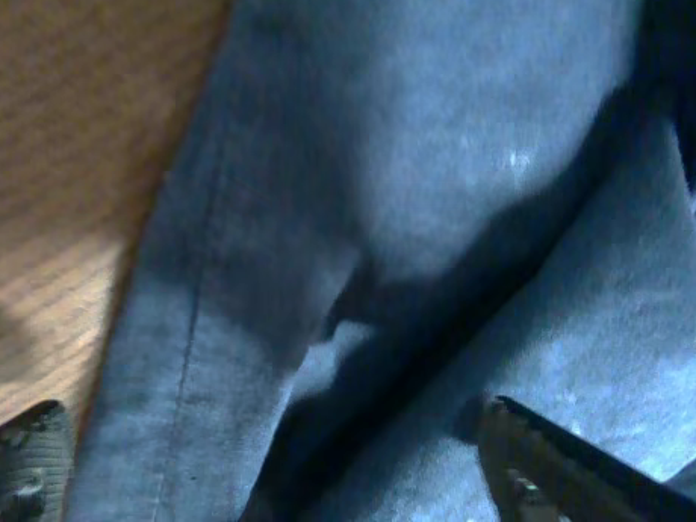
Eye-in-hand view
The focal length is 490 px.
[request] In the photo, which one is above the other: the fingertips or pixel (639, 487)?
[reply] The fingertips appear above pixel (639, 487) in the photo.
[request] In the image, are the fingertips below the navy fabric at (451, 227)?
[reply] Yes.
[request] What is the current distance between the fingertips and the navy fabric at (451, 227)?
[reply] 2.2 inches in a straight line.
